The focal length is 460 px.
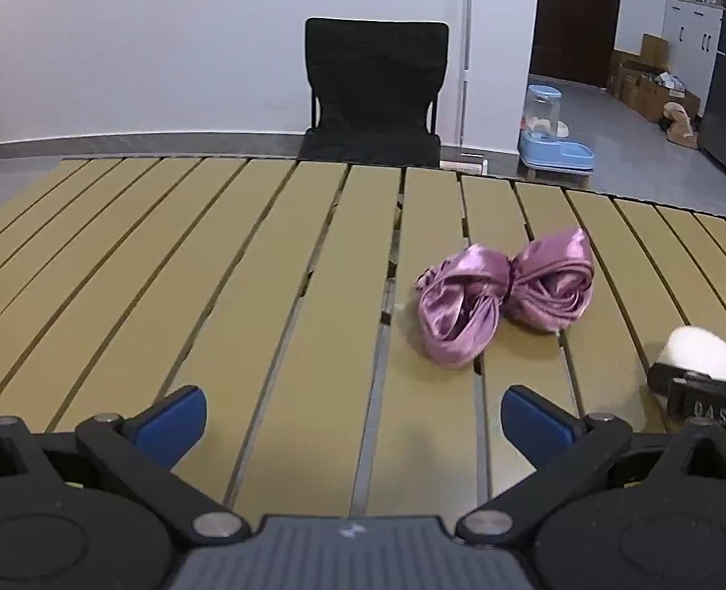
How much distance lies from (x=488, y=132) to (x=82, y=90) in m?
1.716

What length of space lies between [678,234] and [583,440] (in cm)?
44.4

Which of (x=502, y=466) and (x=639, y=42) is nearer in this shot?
(x=502, y=466)

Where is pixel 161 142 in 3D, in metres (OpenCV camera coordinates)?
(-0.855, -0.641, 1.759)

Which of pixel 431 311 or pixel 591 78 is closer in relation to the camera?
pixel 431 311

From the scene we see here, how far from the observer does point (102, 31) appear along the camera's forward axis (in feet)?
4.727

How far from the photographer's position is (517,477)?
8.21 inches

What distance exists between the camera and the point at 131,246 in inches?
14.20

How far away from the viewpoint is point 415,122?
1122mm

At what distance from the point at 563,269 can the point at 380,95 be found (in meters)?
0.960

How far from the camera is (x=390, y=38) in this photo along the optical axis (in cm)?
100.4

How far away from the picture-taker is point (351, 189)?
44.5 cm

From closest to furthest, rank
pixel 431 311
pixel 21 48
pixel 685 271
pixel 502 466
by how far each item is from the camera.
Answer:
1. pixel 502 466
2. pixel 431 311
3. pixel 685 271
4. pixel 21 48

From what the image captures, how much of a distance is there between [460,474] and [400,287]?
14.9cm

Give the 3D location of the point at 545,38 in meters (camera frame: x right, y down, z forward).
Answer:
(1.505, -2.078, 3.157)

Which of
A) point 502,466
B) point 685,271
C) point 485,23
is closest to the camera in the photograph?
point 502,466

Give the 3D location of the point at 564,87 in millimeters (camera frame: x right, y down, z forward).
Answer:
(1609, -1628, 3163)

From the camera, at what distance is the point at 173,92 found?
160.1 centimetres

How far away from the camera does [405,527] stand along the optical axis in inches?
2.36

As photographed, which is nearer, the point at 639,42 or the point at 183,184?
the point at 183,184

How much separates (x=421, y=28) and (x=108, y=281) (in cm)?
98.5

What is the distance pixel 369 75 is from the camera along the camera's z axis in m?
1.060

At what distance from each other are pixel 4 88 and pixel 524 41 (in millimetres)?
2358
